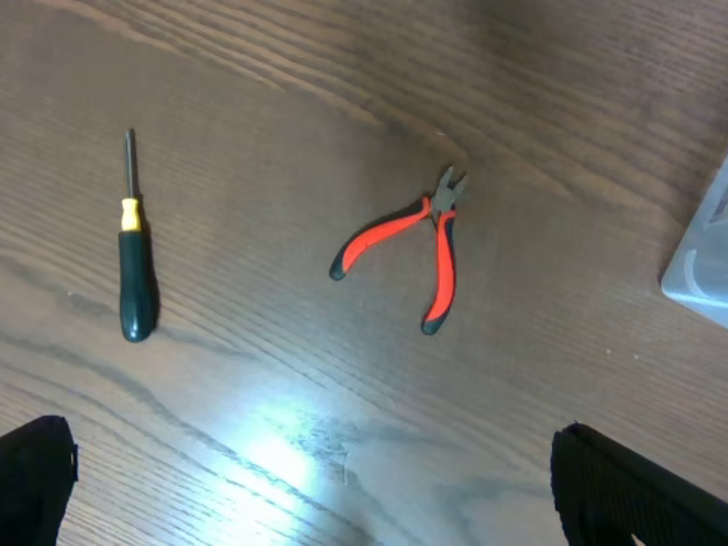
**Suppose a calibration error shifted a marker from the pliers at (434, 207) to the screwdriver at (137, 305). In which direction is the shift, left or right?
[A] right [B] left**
B

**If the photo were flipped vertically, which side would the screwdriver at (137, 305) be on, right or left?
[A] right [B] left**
B

